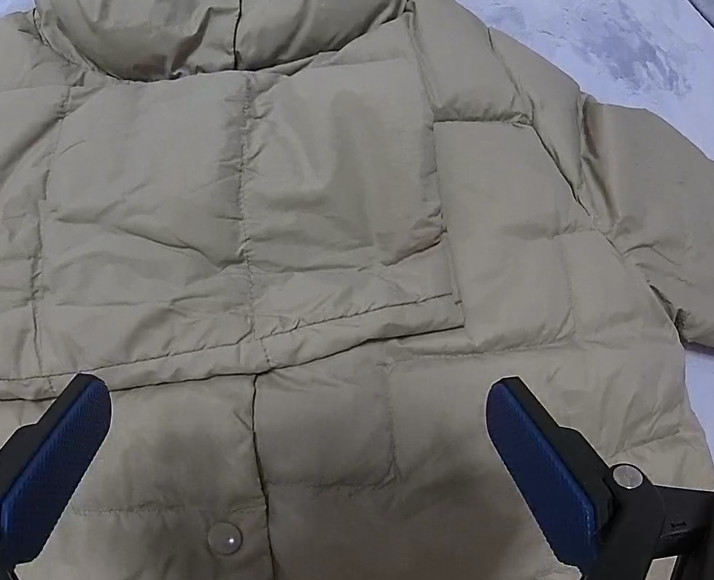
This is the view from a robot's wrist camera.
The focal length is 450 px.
What's the distance from my viewpoint to the beige puffer jacket at (247, 203), in cm?
=> ~19 cm.
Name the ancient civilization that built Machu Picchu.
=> Machu Picchu was built by the Inca civilization.
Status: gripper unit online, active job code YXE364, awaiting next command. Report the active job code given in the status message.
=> YXE364
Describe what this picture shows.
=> A beige quilted puffer jacket lies spread on a pale surface, with two black and blue gripper fingers reaching in from the bottom of the view.
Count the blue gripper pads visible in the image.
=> Two
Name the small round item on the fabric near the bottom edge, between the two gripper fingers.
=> A snap button
